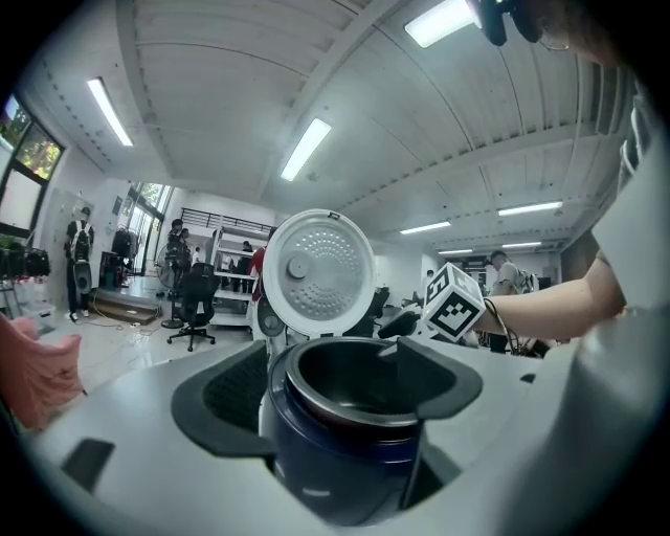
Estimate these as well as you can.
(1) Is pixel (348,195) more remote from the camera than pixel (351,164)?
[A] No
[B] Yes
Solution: B
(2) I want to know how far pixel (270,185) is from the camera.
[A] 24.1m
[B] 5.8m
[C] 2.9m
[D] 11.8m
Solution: C
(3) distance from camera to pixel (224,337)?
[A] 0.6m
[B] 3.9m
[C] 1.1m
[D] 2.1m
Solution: D
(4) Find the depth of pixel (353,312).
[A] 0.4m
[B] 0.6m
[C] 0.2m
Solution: A
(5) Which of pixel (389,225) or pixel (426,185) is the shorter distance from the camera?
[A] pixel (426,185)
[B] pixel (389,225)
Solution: A
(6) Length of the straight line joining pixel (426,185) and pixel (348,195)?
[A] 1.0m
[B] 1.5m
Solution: B
